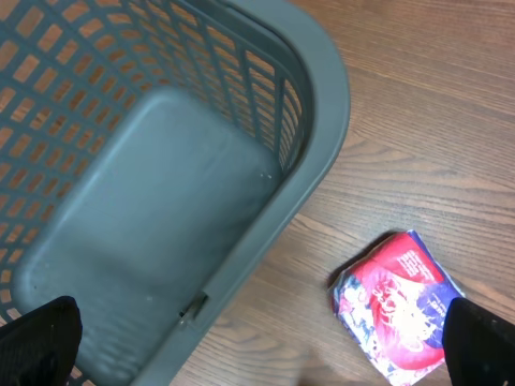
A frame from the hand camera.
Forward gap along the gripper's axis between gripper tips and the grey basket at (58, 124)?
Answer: The forward offset of the grey basket at (58, 124) from the gripper's fingertips along the tool axis is 30.9 centimeters.
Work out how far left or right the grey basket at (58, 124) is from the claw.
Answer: The lateral offset of the grey basket at (58, 124) from the gripper fingertips is 22.0 centimeters left.
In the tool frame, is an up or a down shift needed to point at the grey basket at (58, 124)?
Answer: In the tool frame, the vertical direction toward the grey basket at (58, 124) is down.
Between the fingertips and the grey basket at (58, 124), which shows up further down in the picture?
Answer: The fingertips are further down in the picture.
